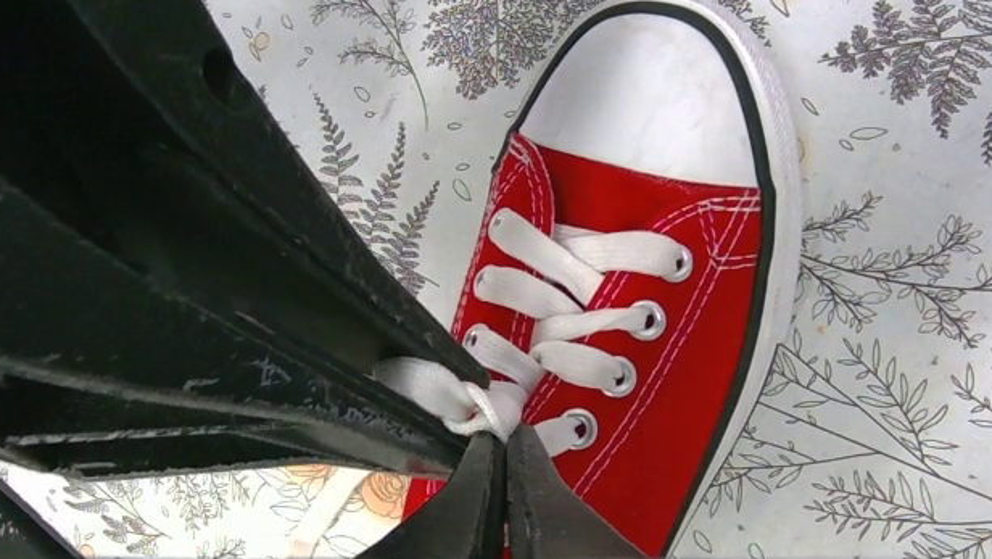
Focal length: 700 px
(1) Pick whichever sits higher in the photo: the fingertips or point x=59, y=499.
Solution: the fingertips
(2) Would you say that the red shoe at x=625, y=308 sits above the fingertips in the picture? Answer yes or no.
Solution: yes
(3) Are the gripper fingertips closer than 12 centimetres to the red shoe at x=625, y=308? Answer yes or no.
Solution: yes
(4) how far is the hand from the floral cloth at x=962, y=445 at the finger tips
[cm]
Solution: 12.6 centimetres
